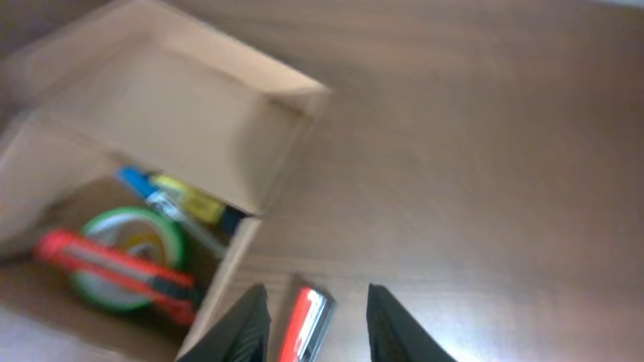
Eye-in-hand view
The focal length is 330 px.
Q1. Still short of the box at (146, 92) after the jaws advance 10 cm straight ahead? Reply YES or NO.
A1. YES

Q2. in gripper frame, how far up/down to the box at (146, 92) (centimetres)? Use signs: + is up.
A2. 2.3

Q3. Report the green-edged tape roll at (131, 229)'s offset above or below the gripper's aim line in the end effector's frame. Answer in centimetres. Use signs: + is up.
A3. -11.1

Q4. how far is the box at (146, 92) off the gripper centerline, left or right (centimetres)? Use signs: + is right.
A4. -15.4

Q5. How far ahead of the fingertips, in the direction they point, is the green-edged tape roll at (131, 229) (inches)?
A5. 8.1

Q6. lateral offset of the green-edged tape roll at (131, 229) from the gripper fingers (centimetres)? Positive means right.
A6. -19.1

